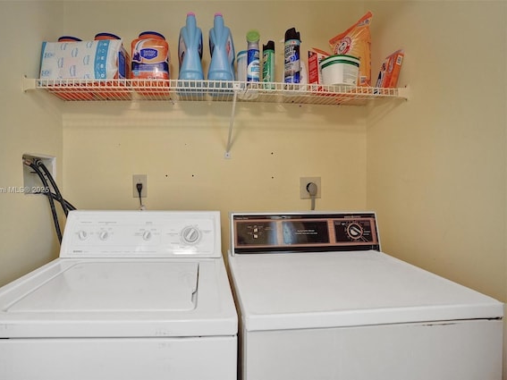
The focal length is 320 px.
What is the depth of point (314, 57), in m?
1.400
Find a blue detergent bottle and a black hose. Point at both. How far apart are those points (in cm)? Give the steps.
Blue detergent bottle: at (190, 50), depth ≈ 130.4 cm
Black hose: at (49, 198), depth ≈ 139.2 cm
Offset across the image ≈ 87.9 cm
Depth offset = 139.2 - 130.4 = 8.8 cm
Total distance = √(offset across the image² + depth offset²) = √(87.9² + 8.8²) = 88.3 cm
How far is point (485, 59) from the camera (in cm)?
100.5
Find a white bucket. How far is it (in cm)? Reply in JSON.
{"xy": [340, 70], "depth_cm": 127.2}
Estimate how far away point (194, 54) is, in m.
1.304
